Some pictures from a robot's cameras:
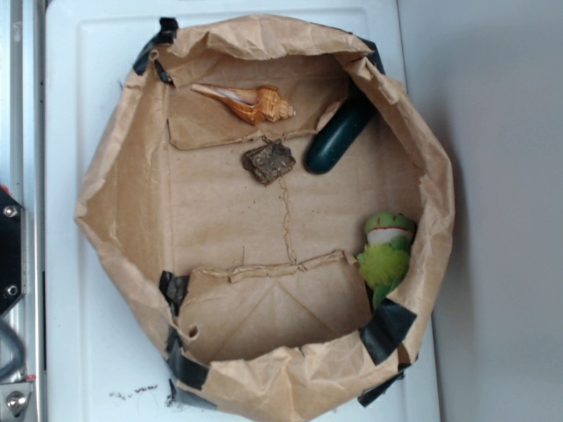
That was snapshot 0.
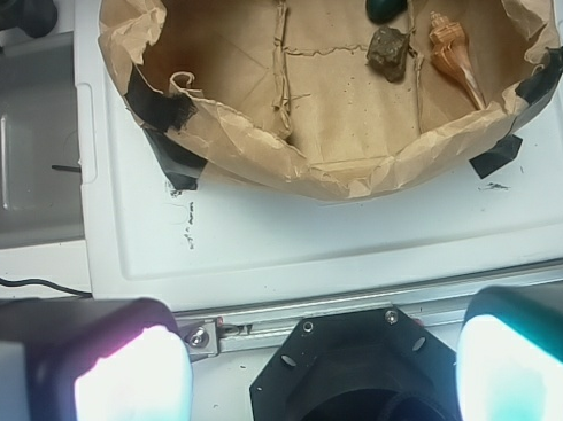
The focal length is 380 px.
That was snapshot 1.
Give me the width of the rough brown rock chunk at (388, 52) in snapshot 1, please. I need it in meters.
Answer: about 0.028 meters
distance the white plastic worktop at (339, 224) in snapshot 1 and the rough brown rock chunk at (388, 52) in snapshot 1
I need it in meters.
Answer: about 0.132 meters
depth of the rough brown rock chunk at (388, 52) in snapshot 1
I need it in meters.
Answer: about 0.273 meters
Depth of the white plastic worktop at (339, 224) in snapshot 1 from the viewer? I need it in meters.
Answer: about 0.290 meters
